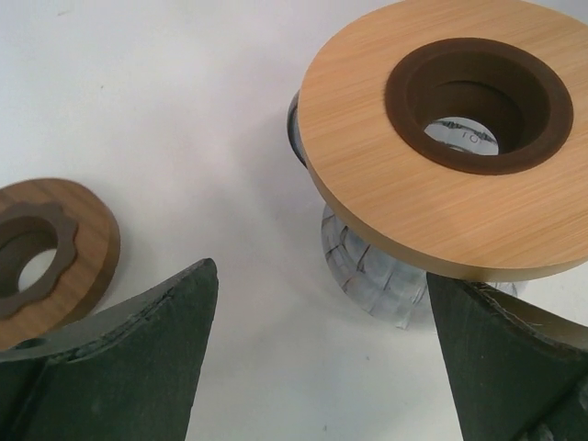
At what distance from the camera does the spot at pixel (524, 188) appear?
About 11.1 cm.

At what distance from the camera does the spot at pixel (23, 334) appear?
About 19.4 cm.

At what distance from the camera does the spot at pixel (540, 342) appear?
About 6.9 cm.

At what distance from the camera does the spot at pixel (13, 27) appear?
About 36.6 cm.

